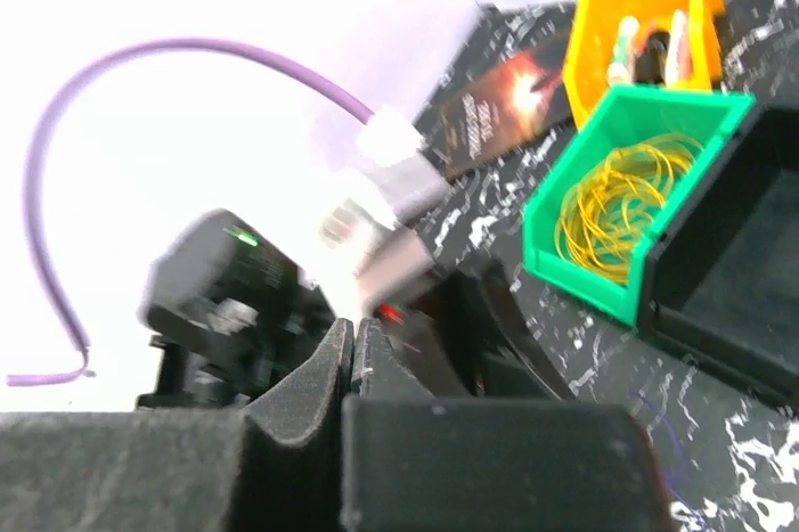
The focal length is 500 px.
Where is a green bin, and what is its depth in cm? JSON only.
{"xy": [642, 112], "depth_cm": 42.7}
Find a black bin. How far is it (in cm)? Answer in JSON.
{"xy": [756, 260], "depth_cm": 36.8}
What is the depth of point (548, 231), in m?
0.454
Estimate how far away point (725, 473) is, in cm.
32.6
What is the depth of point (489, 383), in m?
0.237
